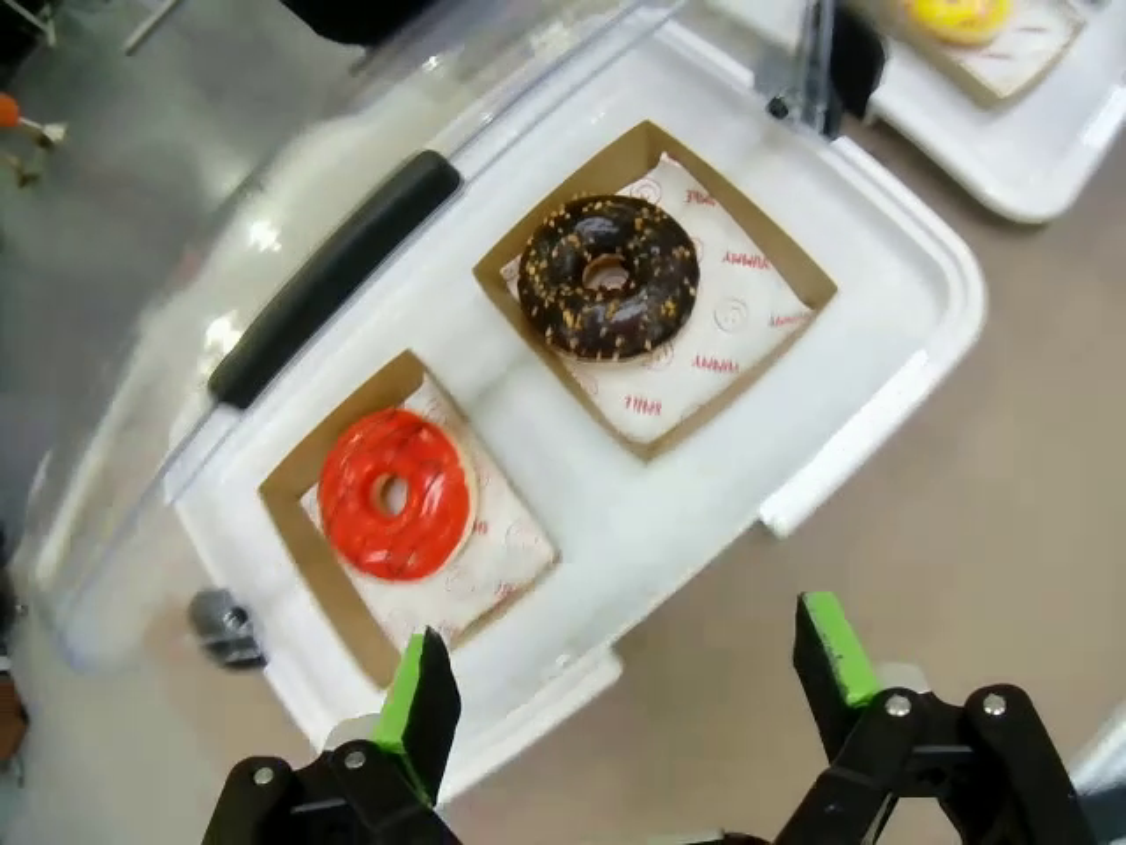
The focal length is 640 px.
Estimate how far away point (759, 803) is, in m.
0.295
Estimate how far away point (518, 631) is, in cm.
32.4
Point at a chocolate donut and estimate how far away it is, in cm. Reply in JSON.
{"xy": [595, 324], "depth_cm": 30.4}
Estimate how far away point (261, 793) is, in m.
0.092
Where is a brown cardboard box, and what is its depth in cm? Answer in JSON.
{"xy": [630, 157], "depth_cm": 32.3}
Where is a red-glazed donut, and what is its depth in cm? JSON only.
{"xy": [409, 544], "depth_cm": 31.5}
